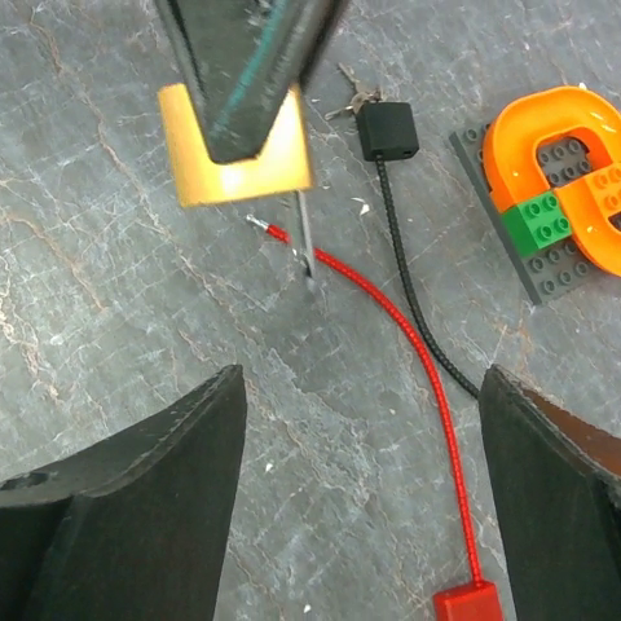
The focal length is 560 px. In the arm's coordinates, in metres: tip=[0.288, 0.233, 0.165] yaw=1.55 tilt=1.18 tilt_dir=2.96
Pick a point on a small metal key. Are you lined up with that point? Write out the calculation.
Small metal key: at (366, 93)
Going straight down, the gripper lands at: (254, 416)
Gap right in the picture ≈ 0.058 m
Gap up in the picture ≈ 0.205 m
Picture right, in the arm's axes = (cos(yaw), sin(yaw)) = (cos(1.55), sin(1.55)) = (0.021, 1.000)
Picture up, in the arm's axes = (-sin(yaw), cos(yaw)) = (-1.000, 0.021)
Move = gap right × picture right + gap up × picture up = 0.058 × (0.021, 1.000) + 0.205 × (-1.000, 0.021) = (-0.204, 0.062) m
New position = tip + move = (0.288, 0.233) + (-0.204, 0.062) = (0.084, 0.295) m
Distance to move = √((-0.204)² + 0.062²) = 0.213 m
Lined up (within 0.02 m)? 0.213 ≥ 0.02, so no
